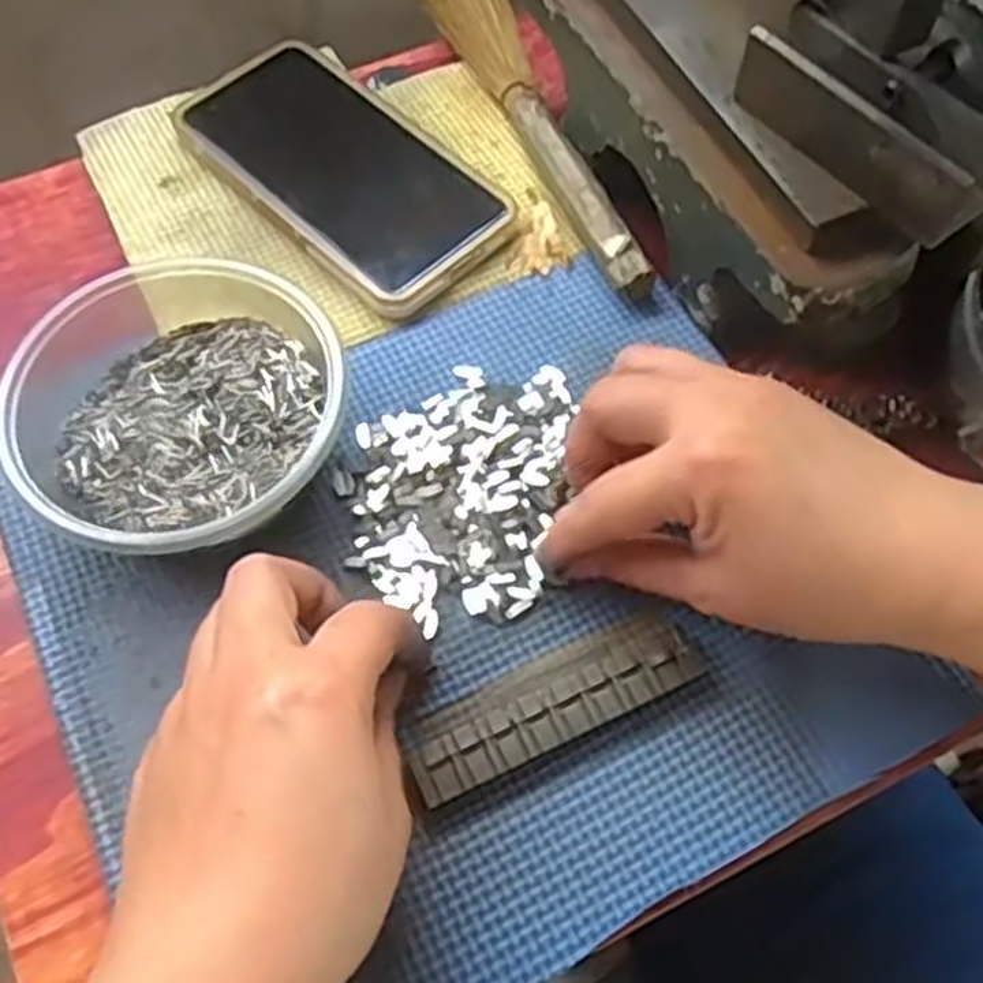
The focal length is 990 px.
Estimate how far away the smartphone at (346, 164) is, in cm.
42.8
